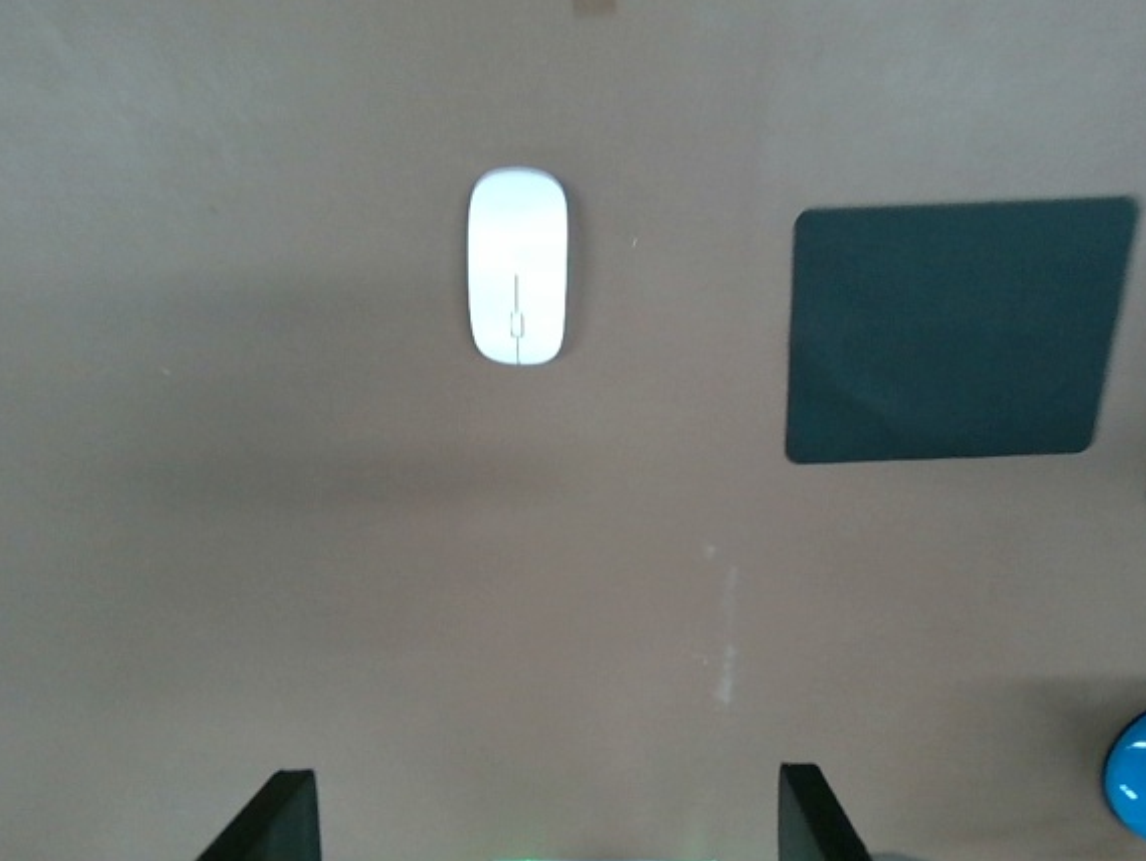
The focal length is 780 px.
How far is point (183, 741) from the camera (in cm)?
60.6
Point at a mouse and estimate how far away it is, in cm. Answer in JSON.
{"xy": [515, 266], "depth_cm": 45.7}
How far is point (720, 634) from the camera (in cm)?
57.0
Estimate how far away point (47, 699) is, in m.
0.591
